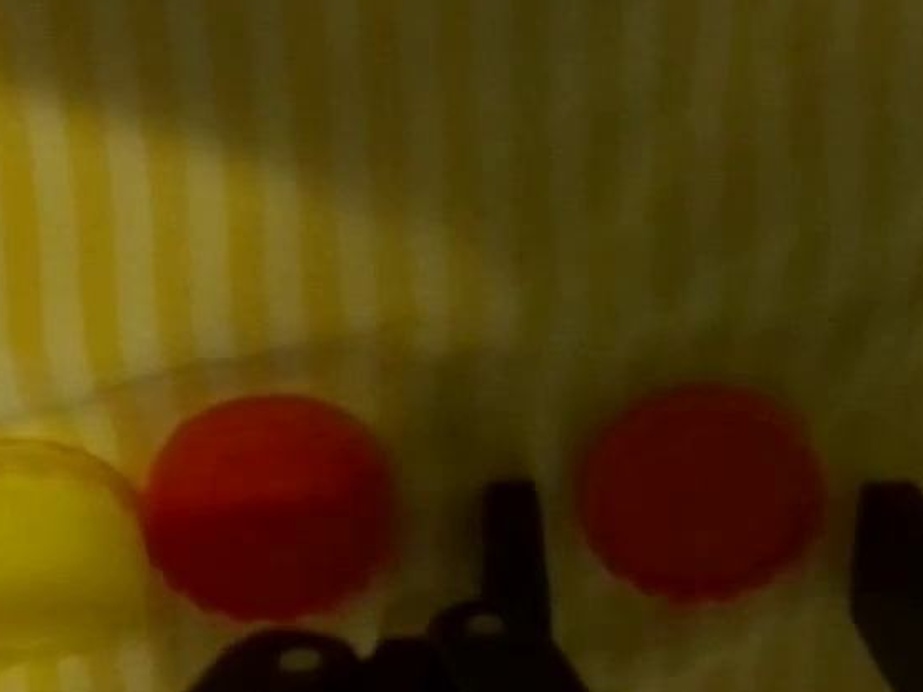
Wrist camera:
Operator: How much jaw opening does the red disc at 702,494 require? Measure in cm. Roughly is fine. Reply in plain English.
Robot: The true width of the red disc at 702,494 is 3 centimetres.
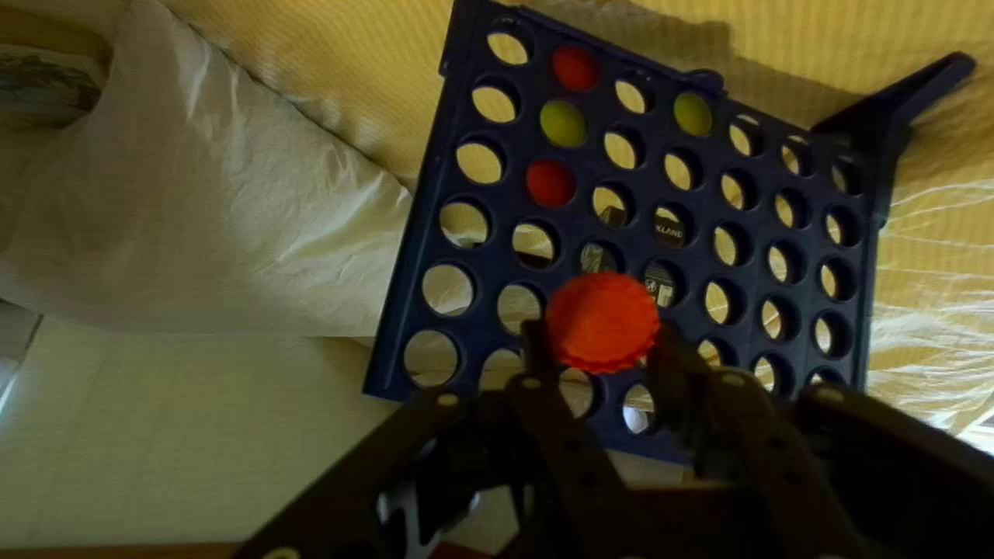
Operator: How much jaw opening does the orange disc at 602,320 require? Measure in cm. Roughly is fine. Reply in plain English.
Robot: The true width of the orange disc at 602,320 is 3 centimetres.
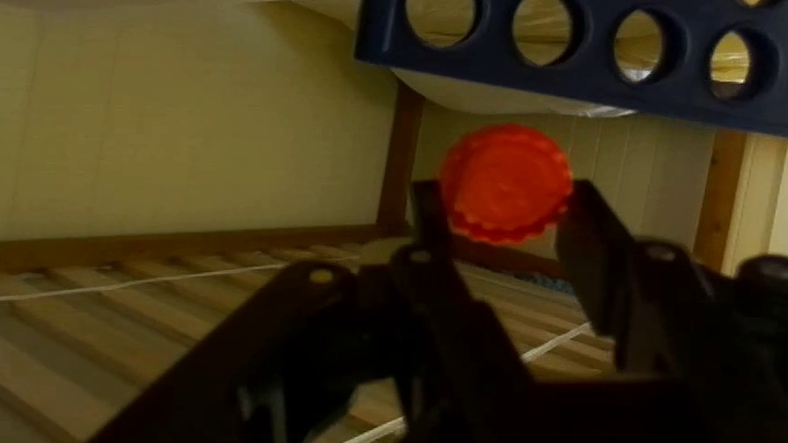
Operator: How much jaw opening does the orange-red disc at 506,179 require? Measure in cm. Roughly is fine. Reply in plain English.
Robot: The true width of the orange-red disc at 506,179 is 3 centimetres.
